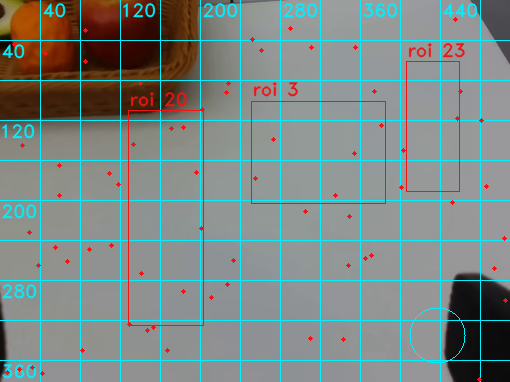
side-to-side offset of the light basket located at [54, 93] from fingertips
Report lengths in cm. Left: 14.3 centimeters
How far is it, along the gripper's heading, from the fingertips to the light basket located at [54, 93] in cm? 39.4 centimeters
